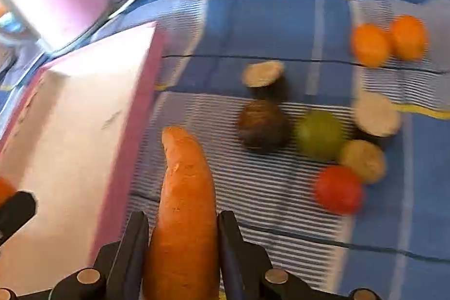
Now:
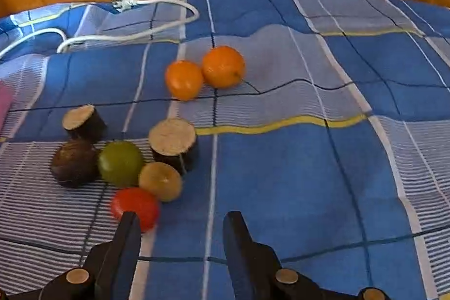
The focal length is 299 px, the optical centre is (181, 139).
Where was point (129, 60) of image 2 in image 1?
[298, 12]
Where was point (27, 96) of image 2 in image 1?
[184, 41]
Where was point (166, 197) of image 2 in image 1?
[372, 180]
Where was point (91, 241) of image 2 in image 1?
[283, 219]
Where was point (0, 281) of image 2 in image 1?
hidden
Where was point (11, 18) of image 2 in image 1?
out of view
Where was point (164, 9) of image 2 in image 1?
out of view
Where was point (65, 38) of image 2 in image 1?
out of view
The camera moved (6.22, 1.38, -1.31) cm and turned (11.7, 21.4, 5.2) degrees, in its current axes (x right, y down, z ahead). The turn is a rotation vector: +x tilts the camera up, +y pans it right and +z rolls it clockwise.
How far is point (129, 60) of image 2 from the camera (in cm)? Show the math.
In image 1: (298, 12)
Lens distortion: too large to triangulate
Depth by eye ≈ 32.8 cm
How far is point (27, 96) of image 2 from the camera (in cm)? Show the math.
In image 1: (184, 41)
Lens distortion: too large to triangulate
Depth by eye ≈ 32.8 cm
